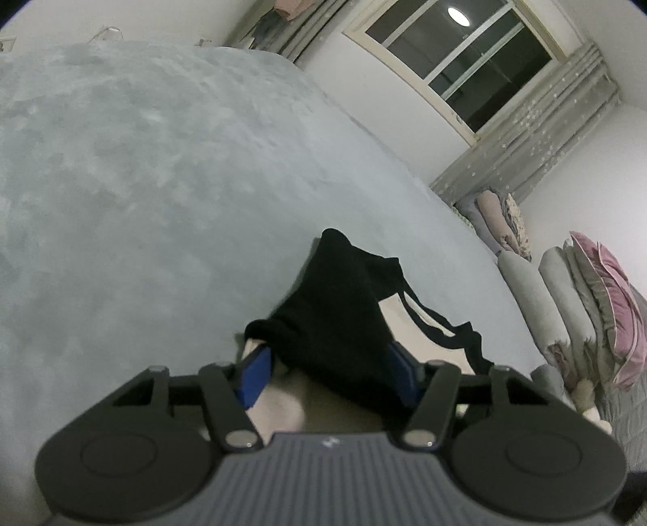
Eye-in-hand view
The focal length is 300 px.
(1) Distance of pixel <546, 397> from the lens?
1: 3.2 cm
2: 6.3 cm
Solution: 2
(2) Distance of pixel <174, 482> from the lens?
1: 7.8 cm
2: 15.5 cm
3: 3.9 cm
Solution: 3
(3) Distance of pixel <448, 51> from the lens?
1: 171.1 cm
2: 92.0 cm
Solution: 1
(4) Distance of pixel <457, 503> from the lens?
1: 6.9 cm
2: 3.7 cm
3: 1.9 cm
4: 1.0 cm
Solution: 2
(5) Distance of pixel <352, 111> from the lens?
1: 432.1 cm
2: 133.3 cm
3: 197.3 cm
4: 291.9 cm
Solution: 3
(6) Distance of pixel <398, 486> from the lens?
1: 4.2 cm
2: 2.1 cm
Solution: 1
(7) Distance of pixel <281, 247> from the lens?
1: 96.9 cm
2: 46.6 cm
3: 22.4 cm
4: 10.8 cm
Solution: 3
